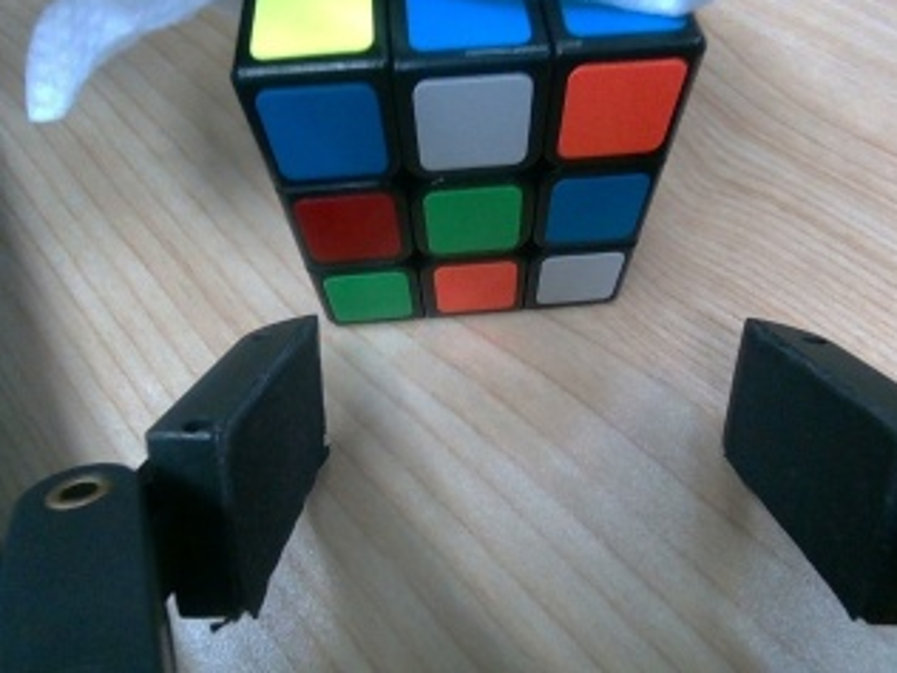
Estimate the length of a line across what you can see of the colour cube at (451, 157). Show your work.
Real span ≈ 5.2 cm
Endpoints: (265, 157), (665, 157)
Span in the image = 665 - 265 = 400 px
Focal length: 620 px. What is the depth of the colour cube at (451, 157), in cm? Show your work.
Distance from the camera = focal length · real span / span in the image = 620 · 5.2 / 400 = 8.1 cm
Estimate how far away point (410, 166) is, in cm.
8.3
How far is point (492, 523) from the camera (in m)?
0.099
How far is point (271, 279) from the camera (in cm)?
12.4
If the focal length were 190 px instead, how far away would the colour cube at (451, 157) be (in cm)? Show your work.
Distance from the camera = focal length · real span / span in the image = 190 · 5.2 / 400 = 2.5 cm
